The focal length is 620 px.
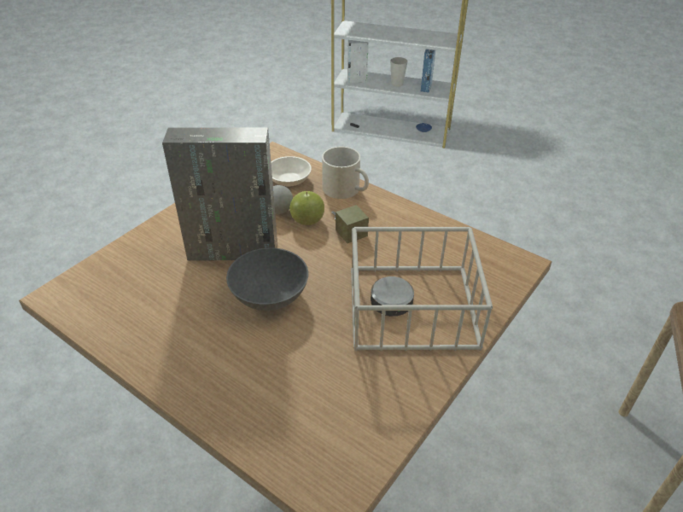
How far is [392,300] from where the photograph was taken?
1.19 metres

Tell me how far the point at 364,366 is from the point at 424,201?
1.60 meters

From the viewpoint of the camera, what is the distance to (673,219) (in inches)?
100.12

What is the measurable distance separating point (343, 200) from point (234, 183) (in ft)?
1.20

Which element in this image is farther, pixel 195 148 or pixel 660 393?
pixel 660 393

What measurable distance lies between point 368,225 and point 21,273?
1.54m

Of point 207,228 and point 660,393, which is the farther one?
point 660,393

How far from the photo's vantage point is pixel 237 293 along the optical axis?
3.988 ft

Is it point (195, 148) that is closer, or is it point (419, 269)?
point (195, 148)

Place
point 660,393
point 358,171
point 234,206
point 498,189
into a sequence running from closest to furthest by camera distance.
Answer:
point 234,206
point 358,171
point 660,393
point 498,189

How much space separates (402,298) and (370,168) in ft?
5.51

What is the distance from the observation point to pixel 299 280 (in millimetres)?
1247

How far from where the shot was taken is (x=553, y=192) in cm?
268.0

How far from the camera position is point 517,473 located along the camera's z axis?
1.70 metres

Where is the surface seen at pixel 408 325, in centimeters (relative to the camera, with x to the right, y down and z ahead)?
(11.9, 12.4, 109.8)

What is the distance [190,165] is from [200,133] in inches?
2.43

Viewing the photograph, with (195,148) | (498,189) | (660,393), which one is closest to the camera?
(195,148)

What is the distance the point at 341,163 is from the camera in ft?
5.03

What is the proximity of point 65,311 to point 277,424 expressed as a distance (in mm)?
504

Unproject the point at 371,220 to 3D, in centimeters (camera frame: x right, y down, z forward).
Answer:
(7.0, -8.2, 143.3)

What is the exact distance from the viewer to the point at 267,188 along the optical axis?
1201 millimetres

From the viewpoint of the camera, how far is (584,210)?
258.6 centimetres

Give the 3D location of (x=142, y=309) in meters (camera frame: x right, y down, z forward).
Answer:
(-0.394, 0.105, 1.218)
